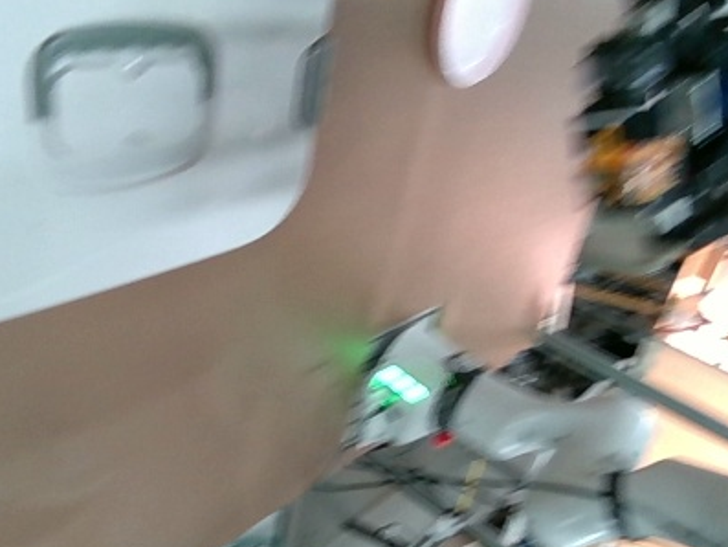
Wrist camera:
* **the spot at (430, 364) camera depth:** 113.4 centimetres.
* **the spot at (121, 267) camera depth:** 45.6 centimetres.
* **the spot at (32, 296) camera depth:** 40.8 centimetres.
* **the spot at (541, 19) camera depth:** 110.3 centimetres.
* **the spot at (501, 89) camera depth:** 109.7 centimetres.
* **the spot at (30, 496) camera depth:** 67.5 centimetres.
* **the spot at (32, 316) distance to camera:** 59.5 centimetres.
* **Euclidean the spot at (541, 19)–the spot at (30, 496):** 95.0 centimetres.
